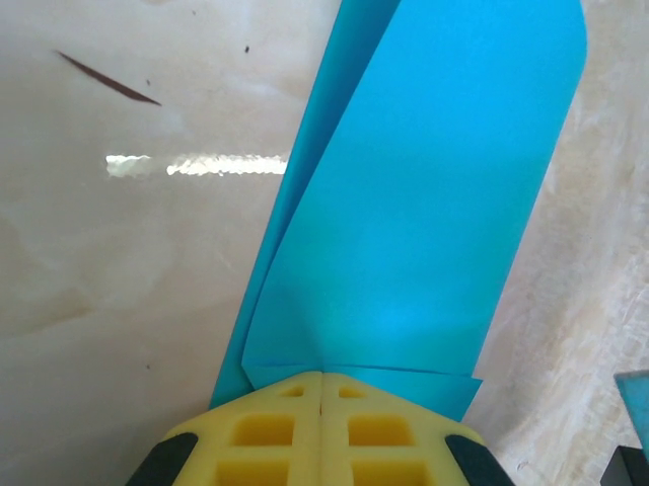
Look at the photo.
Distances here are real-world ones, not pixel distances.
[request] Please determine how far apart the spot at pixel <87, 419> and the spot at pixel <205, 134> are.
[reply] 1.9 in
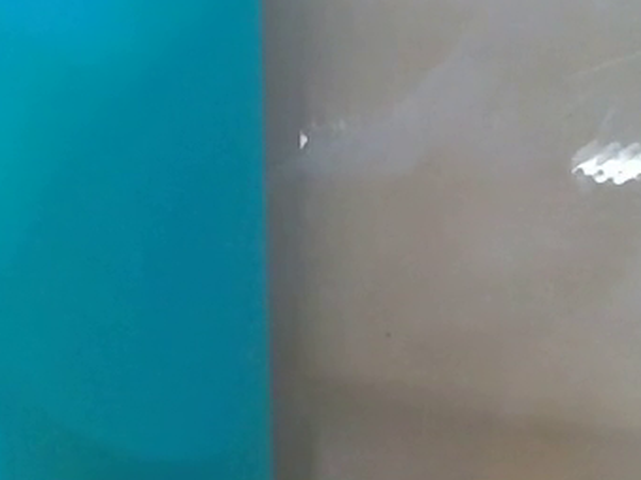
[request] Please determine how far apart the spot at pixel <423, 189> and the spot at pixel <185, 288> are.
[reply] 1.0 in
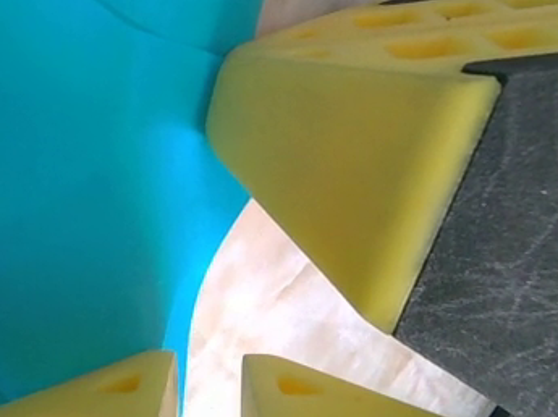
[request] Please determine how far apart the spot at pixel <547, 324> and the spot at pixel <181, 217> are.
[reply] 2.2 in
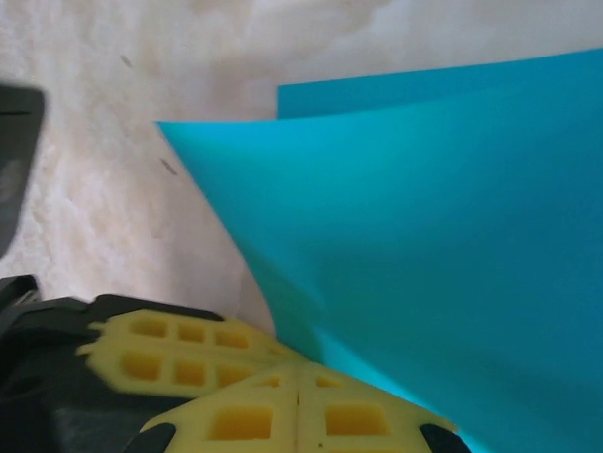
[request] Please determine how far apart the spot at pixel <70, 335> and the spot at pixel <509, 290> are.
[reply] 4.0 in
